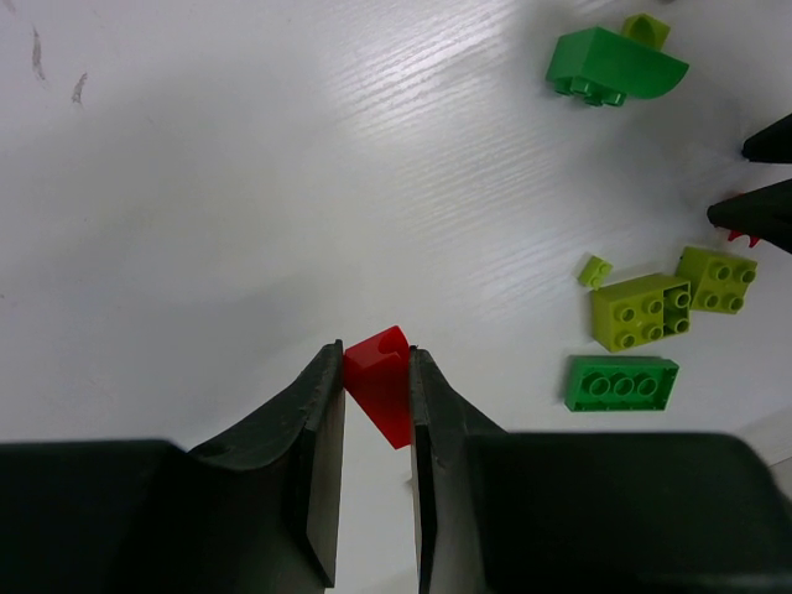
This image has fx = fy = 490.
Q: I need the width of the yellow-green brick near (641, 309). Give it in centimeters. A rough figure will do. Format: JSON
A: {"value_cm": 4}
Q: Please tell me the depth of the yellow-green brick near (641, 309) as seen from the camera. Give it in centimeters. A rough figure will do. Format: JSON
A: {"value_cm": 26}
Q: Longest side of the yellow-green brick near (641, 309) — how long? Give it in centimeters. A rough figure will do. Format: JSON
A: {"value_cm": 5}
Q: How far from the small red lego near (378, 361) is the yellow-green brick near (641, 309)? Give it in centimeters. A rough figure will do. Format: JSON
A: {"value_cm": 18}
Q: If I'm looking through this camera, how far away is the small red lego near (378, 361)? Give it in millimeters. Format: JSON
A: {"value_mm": 140}
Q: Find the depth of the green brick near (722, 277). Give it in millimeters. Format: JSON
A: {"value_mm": 258}
